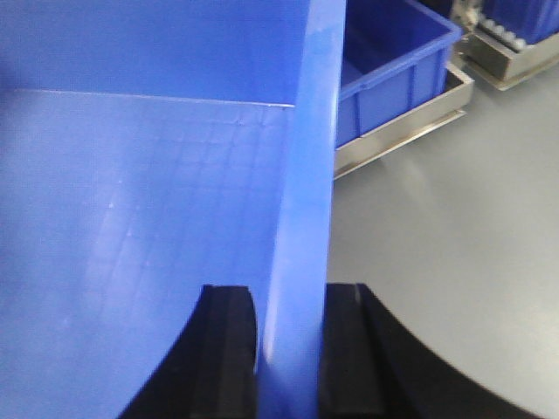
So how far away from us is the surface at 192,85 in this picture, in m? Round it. ~0.33 metres
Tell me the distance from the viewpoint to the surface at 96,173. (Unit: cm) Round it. ~33 centimetres
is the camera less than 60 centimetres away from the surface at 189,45 Yes
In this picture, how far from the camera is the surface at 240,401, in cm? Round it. ~8 centimetres
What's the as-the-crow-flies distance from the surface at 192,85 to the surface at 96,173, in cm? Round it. ~10 centimetres
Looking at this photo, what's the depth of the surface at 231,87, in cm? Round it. ~32 centimetres
